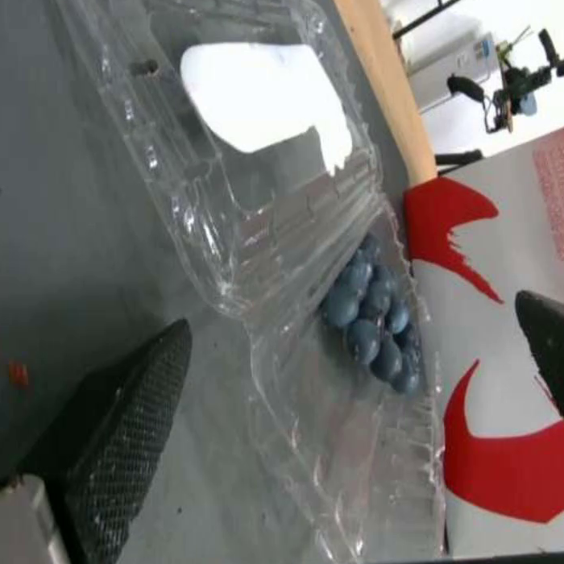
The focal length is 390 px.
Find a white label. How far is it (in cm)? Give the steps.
Location: (258, 96)
Opposite edges: (264, 148), (267, 44)
Apparent size = sqrt((267 - 264)**2 + (148 - 44)**2) = 104 px
Real size ~ 5.9 cm
Distance = focal length * real size / apparent size = 390 * 5.9 / 104 = 22.1 cm
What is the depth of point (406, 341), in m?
0.274
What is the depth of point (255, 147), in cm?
20.1
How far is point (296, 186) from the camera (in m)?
0.231
